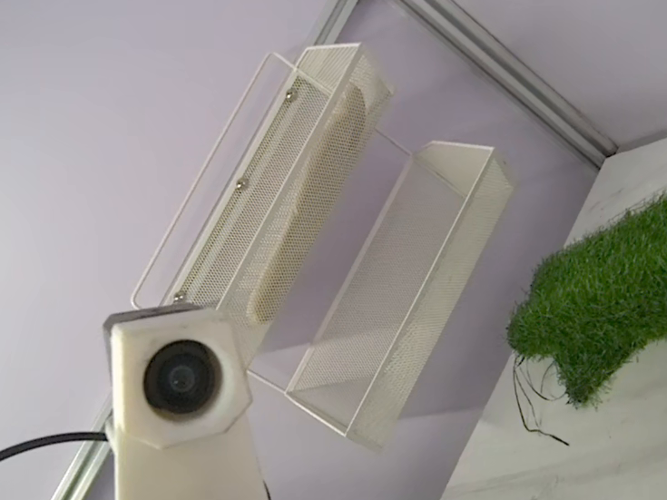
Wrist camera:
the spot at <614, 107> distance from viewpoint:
79.9 centimeters
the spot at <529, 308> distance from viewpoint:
66.0 centimeters
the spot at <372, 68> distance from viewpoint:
64.1 centimeters
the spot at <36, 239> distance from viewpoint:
68.6 centimeters
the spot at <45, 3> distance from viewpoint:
70.5 centimeters
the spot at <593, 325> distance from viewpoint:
57.2 centimeters
